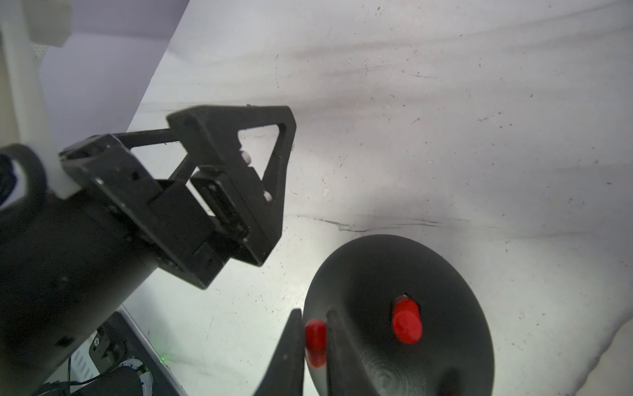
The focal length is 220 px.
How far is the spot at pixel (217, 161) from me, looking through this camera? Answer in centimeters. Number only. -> 8.4
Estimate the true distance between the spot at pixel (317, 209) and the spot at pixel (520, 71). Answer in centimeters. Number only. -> 22.7
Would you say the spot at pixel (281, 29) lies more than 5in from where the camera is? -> yes
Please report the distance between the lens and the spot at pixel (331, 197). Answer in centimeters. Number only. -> 24.7
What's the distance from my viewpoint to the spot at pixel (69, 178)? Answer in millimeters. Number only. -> 86
